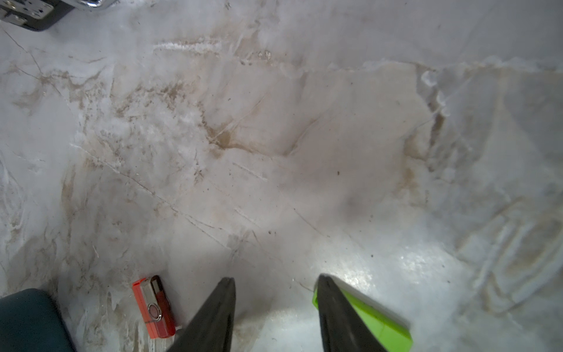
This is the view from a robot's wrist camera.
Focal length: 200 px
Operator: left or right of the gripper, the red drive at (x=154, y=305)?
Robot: Left
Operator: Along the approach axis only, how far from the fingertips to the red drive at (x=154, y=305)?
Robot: Roughly 5.2 centimeters
